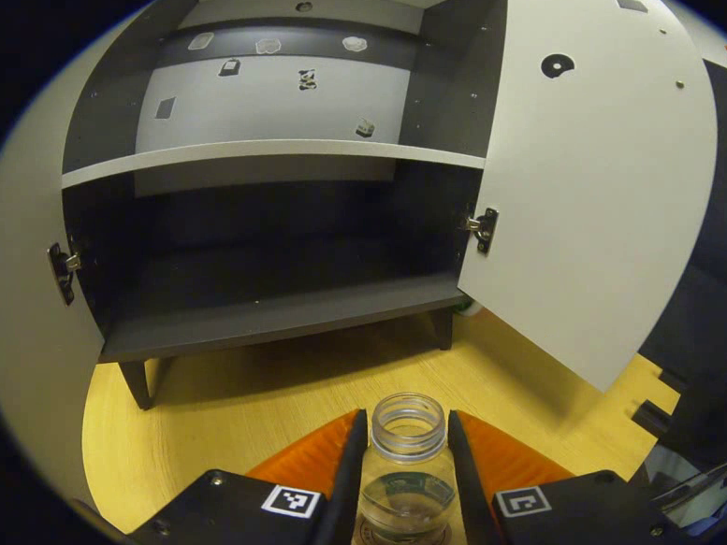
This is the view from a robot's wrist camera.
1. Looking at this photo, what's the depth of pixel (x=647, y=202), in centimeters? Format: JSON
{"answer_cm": 14.3}
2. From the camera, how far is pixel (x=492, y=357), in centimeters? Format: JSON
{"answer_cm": 39.9}
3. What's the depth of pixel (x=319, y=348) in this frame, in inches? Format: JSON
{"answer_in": 16.5}
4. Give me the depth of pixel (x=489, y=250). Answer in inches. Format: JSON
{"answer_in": 12.1}
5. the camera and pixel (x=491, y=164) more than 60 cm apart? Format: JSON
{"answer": false}
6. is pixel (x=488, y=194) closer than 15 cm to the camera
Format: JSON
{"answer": false}
